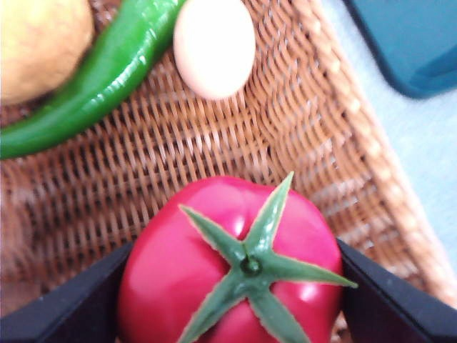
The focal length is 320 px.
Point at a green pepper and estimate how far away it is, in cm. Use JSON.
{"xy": [108, 71], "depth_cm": 16.8}
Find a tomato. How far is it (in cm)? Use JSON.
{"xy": [235, 265], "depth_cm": 9.9}
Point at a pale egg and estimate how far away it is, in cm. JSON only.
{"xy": [215, 43], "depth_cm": 16.5}
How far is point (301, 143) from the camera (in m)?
0.168
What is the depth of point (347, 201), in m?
0.150
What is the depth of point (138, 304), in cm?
10.2
